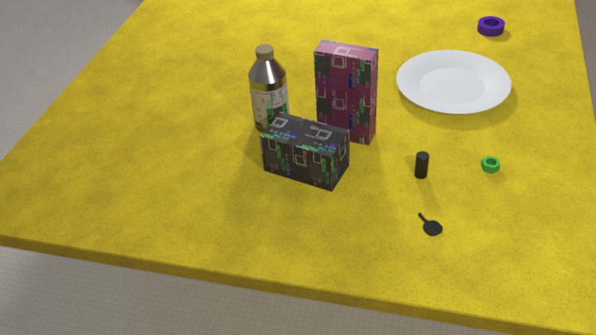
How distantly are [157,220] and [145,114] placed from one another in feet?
0.930

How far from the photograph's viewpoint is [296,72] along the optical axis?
121.7 centimetres

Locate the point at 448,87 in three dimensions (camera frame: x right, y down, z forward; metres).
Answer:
(0.285, -0.152, 1.142)

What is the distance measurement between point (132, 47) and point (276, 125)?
1.719 feet

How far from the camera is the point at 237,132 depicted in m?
1.086

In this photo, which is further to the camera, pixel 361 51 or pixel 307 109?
pixel 307 109

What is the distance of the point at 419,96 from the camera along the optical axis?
111.4 centimetres

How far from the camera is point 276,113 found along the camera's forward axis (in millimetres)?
1047

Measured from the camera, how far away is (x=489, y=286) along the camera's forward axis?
0.810 meters

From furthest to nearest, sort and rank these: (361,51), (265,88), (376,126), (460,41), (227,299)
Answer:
(227,299)
(460,41)
(376,126)
(265,88)
(361,51)

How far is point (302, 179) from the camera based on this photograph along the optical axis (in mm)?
973

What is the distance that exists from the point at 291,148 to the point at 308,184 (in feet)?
0.238

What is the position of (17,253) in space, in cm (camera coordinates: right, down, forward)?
(-84.7, 26.0, 182.4)

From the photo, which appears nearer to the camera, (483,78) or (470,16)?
(483,78)

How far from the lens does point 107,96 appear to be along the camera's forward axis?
47.01 inches

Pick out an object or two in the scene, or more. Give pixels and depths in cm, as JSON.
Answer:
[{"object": "box", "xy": [347, 88], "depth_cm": 97.3}, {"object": "cylinder", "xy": [422, 165], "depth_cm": 94.8}, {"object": "bottle", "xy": [267, 87], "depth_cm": 100.7}]

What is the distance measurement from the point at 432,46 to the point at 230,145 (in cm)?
49.4

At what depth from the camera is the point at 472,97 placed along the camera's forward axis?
1.115 meters
